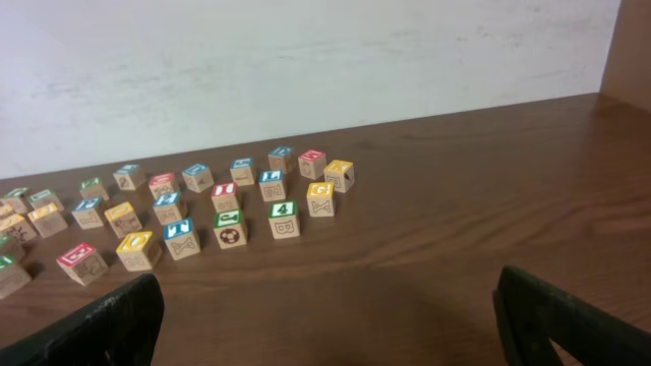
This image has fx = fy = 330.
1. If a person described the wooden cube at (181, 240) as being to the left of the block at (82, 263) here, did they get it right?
no
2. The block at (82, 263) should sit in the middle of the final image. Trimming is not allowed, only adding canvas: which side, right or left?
left
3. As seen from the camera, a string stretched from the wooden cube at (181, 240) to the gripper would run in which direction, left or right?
right
